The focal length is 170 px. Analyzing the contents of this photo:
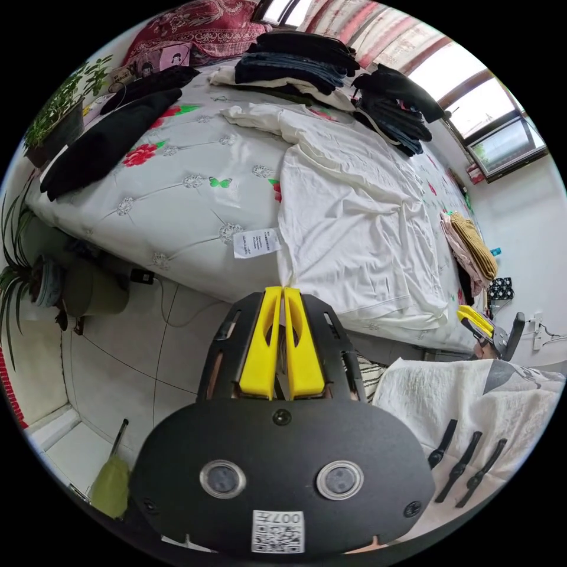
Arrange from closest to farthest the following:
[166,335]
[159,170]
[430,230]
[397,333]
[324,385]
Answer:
[324,385] → [159,170] → [397,333] → [430,230] → [166,335]

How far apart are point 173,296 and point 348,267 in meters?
0.936

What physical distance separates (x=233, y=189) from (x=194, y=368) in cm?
93.4

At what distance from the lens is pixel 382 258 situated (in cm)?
27.1

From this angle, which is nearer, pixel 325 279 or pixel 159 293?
pixel 325 279

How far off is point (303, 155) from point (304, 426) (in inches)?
14.74

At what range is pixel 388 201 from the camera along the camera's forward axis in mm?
317

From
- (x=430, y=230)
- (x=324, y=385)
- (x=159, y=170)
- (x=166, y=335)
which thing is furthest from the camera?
(x=166, y=335)

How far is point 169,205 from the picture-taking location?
0.579 feet

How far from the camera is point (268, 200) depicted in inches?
8.89

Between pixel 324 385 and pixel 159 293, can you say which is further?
pixel 159 293

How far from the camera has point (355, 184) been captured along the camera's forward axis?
0.290m

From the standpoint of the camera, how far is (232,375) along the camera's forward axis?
0.063 m

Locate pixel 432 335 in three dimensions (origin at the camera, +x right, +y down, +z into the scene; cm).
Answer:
(38.5, 12.1, 32.4)

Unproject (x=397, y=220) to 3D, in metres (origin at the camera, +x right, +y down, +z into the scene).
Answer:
(0.256, -0.156, 0.313)

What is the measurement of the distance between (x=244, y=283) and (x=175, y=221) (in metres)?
0.125

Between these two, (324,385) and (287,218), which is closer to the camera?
(324,385)

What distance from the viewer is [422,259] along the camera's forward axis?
32.3 cm

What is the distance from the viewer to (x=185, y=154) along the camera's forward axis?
0.648 feet

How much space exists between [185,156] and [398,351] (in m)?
1.628

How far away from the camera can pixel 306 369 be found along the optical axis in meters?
0.068

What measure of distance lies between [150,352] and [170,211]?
0.941 meters

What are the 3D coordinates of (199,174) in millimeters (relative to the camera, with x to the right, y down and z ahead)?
(-132, -175, 199)
